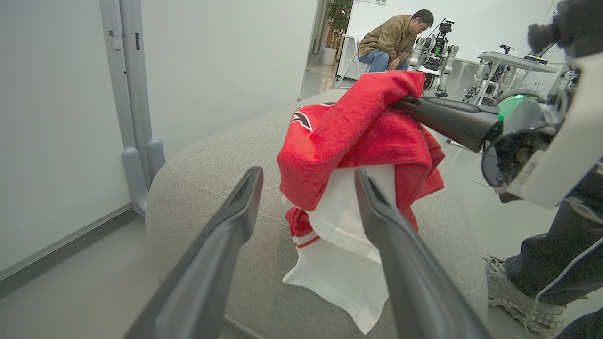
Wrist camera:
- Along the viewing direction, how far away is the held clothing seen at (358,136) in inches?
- Roughly 6.1 inches
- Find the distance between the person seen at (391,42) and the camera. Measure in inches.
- Roughly 100.2 inches
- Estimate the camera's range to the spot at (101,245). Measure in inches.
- Roughly 22.2 inches
